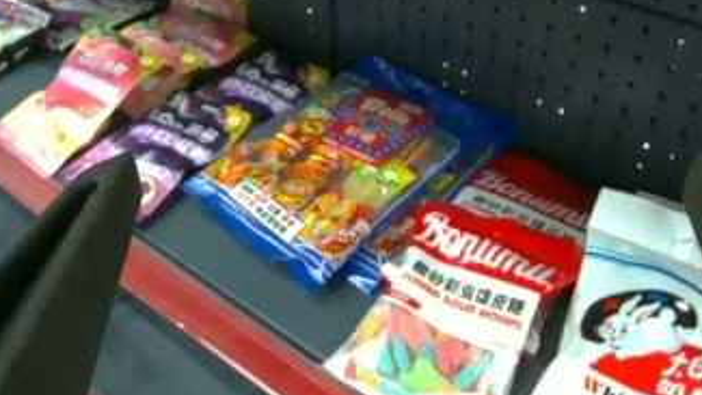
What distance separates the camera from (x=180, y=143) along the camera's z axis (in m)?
0.648

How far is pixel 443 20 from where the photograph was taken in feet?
2.055

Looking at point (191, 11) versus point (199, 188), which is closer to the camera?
point (199, 188)

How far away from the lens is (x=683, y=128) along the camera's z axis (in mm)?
541

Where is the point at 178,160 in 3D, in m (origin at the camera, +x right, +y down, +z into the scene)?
(-0.153, -0.032, 0.629)

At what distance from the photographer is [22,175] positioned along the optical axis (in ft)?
2.183

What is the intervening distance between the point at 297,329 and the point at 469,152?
0.220 meters

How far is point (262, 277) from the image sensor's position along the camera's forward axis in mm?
546

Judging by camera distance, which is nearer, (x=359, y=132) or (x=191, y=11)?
(x=359, y=132)

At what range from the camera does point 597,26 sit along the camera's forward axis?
0.539m

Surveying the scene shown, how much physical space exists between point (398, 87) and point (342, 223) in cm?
17.7

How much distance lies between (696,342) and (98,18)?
0.718m

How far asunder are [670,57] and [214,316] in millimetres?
389

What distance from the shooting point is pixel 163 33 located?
0.784 meters

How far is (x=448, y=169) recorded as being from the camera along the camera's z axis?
0.598m

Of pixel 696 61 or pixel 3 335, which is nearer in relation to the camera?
pixel 3 335

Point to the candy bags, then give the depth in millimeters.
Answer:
(312,169), 589 millimeters

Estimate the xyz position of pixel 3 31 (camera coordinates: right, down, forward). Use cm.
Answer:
(-37.8, -18.1, 77.0)
